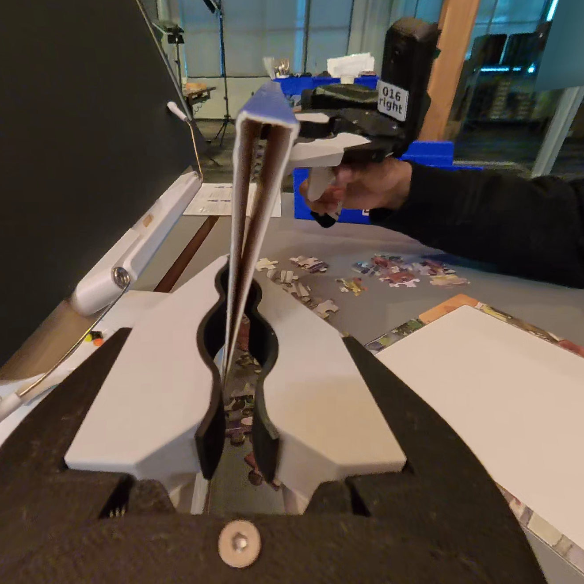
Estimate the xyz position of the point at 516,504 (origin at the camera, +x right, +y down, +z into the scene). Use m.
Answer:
(0.135, 0.132, 0.238)

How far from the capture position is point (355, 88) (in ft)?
5.665

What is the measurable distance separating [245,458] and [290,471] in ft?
0.640

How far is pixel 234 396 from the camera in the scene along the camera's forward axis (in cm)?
29.0

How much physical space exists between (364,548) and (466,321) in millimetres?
394

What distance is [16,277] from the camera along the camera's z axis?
12.4 centimetres

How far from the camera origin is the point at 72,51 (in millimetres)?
209

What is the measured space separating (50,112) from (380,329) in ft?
1.080

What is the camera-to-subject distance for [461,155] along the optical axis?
14.602 ft

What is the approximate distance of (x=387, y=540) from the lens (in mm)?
52

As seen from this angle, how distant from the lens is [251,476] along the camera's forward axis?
234 mm

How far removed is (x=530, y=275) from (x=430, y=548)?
0.515 meters

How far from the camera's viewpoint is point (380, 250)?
1.808 feet

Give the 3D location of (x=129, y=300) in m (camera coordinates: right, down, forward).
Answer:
(-0.193, 0.011, 0.392)

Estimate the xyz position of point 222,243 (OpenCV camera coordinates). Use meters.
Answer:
(-0.115, -0.075, 0.548)

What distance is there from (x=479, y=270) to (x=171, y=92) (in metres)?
0.439

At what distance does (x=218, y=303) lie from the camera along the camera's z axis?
0.106 metres
